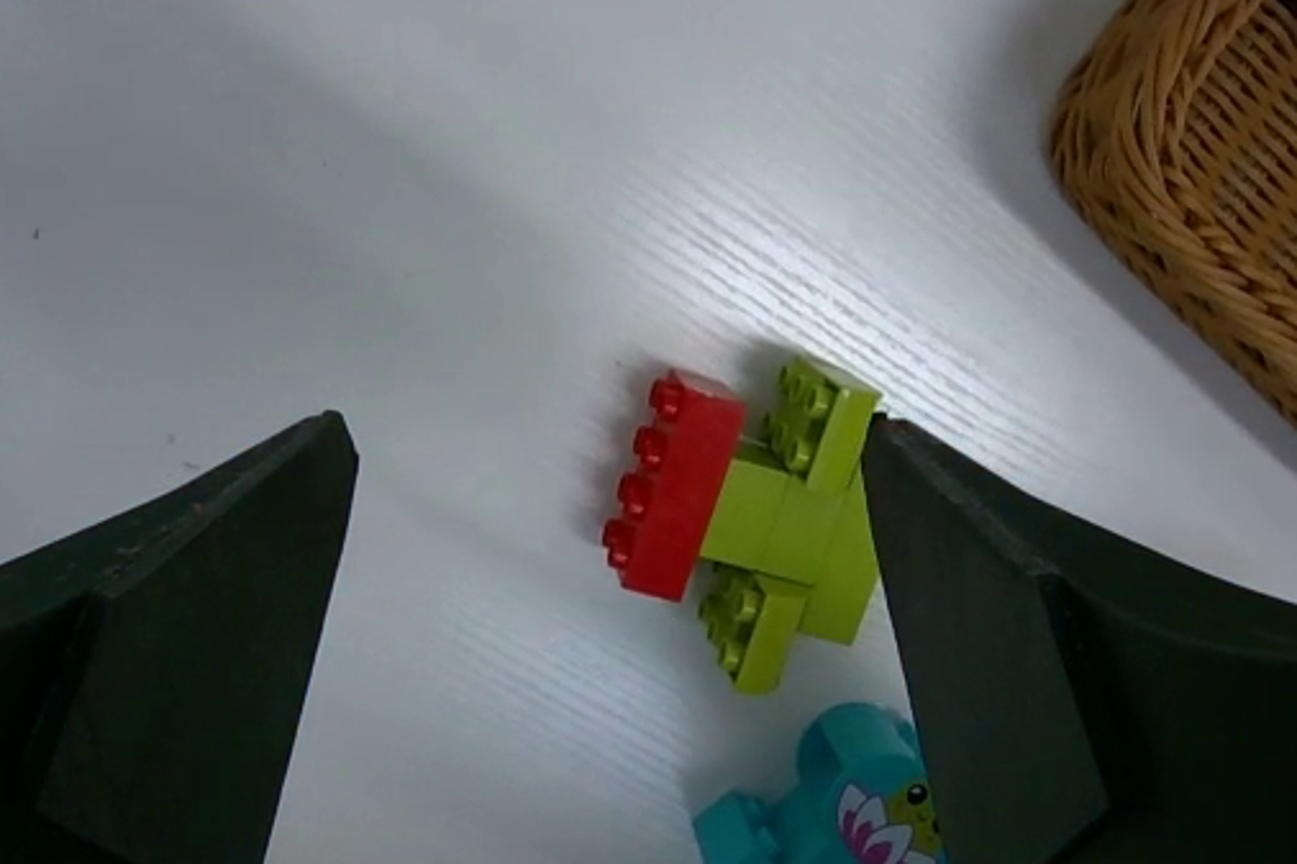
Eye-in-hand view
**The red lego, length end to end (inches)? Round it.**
That's around 3 inches.

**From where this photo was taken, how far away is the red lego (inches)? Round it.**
Roughly 12 inches from the viewpoint.

